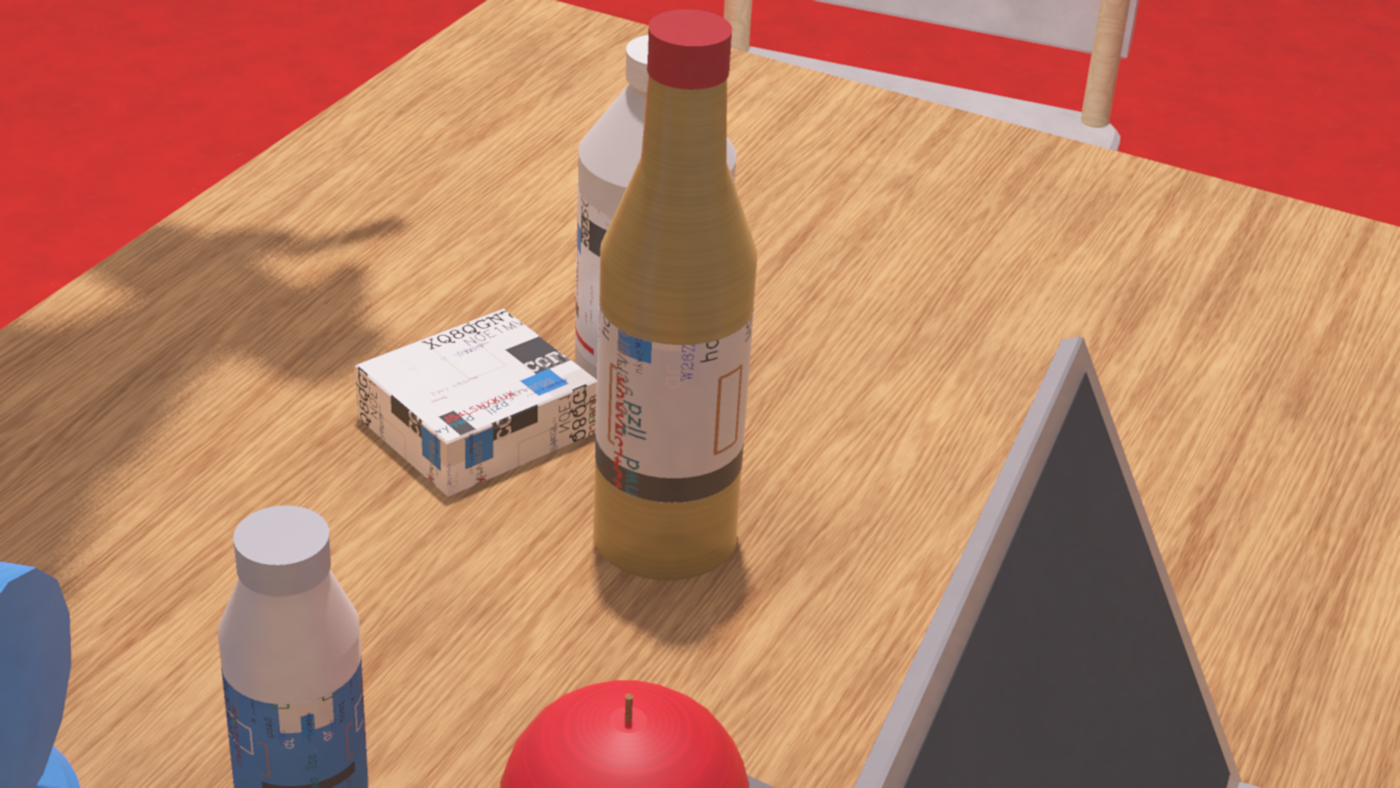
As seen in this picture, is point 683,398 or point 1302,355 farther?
point 1302,355

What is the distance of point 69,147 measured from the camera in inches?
115.69

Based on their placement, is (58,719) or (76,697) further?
(76,697)

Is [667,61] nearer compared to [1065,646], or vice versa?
[1065,646]

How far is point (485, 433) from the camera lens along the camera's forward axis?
90.6 cm

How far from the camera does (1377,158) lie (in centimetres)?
309.7

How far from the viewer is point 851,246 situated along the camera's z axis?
43.17 inches

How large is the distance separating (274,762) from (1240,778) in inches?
13.54

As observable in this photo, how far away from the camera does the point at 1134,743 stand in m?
0.689

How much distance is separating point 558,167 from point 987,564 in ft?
1.924

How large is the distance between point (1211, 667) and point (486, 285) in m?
0.401

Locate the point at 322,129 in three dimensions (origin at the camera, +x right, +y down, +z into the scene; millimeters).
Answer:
(-206, -144, 1171)

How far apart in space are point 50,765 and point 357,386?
0.263 metres

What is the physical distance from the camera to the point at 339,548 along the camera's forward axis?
88.0 centimetres

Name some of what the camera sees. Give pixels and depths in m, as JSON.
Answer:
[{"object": "bottle", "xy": [675, 322], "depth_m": 0.802}]

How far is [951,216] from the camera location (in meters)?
1.127

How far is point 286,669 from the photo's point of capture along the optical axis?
687 millimetres

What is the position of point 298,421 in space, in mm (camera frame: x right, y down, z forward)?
(-178, 12, 950)
